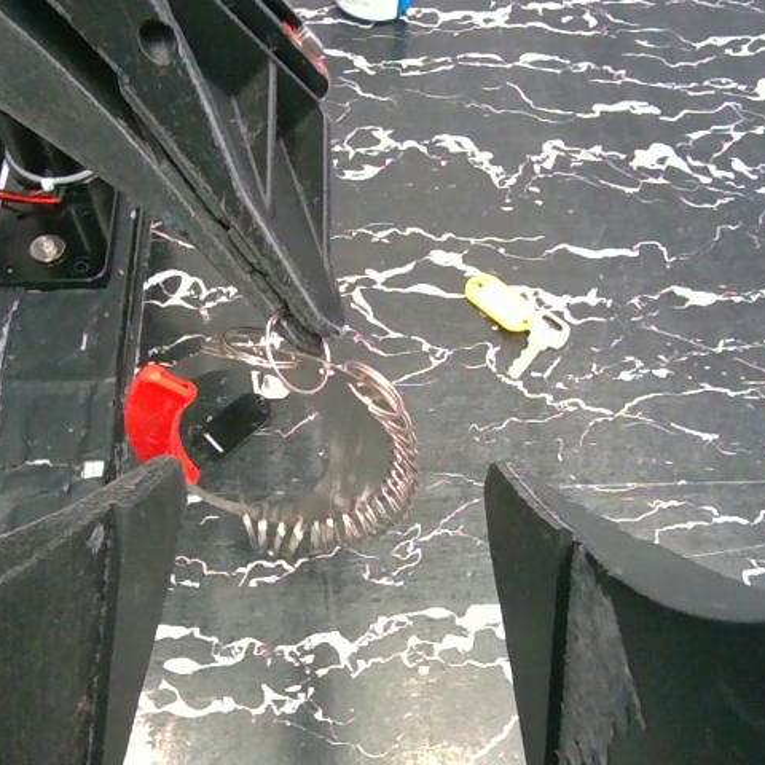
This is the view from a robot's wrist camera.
In 3D, how far are the fingertips from the yellow tag?
About 29.2 centimetres.
